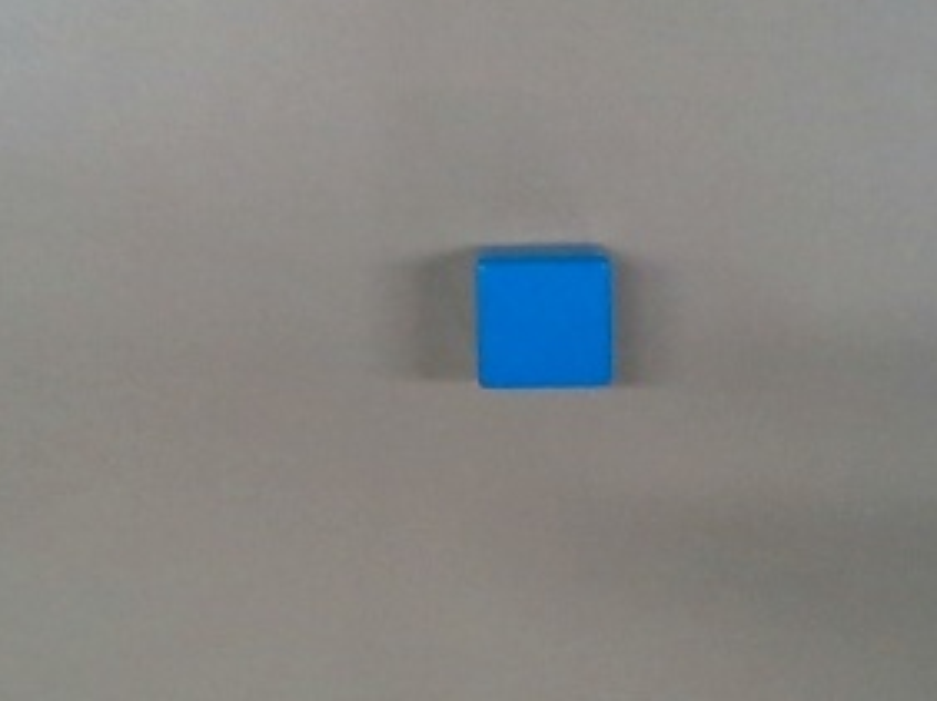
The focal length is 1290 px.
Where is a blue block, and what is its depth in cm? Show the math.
Location: (543, 300)
Edge pixels: (544, 247), (544, 387)
Apparent size = 387 − 247 = 140 px
True size ≈ 5.2 cm
Depth = focal length × true size ÷ apparent size = 1290 × 5.2 ÷ 140 = 47.9 cm
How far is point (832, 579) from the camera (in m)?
0.54
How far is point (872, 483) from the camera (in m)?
0.53
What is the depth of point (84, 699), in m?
0.57
